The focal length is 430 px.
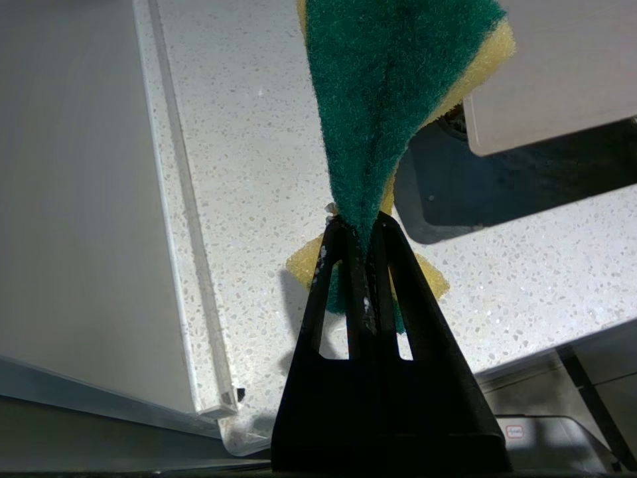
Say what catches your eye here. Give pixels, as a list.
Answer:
- green-and-yellow sponge (390, 99)

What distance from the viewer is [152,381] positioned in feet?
0.716

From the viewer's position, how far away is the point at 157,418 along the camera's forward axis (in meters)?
0.224

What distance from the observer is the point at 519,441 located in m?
0.631

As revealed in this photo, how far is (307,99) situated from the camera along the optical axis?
404 mm

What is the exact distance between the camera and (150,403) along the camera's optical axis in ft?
0.693

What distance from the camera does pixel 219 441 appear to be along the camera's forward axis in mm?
299

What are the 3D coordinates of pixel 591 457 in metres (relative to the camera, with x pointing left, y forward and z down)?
(-0.396, 0.612, 0.318)

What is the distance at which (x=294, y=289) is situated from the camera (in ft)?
1.041

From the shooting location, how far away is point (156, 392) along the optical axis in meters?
0.220
